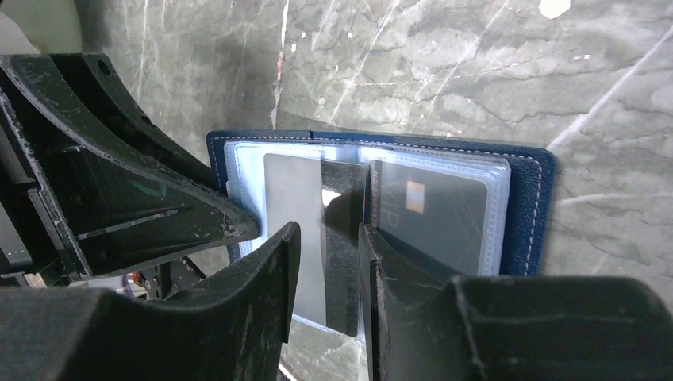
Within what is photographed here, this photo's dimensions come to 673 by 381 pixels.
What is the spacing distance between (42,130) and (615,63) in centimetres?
20.3

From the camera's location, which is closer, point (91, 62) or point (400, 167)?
point (400, 167)

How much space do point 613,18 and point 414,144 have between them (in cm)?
6.6

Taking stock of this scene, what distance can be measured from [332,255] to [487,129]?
88 millimetres

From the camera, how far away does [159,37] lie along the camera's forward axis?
0.26 m

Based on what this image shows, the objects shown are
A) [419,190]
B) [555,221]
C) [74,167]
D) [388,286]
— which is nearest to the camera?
[388,286]

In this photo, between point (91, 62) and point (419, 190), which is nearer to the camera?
point (419, 190)

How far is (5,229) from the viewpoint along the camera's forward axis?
0.14 m

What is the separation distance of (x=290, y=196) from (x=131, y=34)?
9.69 inches

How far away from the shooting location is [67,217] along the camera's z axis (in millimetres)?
146

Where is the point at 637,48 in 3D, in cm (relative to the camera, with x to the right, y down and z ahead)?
(7.6, -3.6, 8.8)

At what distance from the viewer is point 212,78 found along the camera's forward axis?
0.22 meters

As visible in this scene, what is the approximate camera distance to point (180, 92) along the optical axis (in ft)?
0.84

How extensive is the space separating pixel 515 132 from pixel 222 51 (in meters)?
0.18

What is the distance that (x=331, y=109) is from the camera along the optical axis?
0.16 metres

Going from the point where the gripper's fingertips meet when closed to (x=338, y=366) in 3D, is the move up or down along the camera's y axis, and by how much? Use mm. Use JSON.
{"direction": "down", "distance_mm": 82}

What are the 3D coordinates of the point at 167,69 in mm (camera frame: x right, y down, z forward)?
(-135, -92, 264)

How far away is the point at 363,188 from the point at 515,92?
66 mm

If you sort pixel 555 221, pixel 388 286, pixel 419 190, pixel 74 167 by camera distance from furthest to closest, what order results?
pixel 74 167
pixel 419 190
pixel 555 221
pixel 388 286

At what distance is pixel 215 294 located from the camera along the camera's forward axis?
0.242 ft

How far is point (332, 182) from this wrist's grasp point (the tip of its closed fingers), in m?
0.02

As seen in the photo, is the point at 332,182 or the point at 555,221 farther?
the point at 332,182

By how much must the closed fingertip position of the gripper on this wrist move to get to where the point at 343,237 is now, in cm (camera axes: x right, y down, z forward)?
(0.6, 0.4, 0.8)

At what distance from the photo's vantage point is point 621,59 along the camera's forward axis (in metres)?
0.09

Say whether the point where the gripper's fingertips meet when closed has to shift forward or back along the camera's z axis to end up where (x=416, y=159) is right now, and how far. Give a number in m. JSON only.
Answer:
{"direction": "back", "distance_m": 0.021}

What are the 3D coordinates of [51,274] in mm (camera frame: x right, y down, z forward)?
(-129, 38, 150)

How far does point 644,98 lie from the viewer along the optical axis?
8.9 centimetres
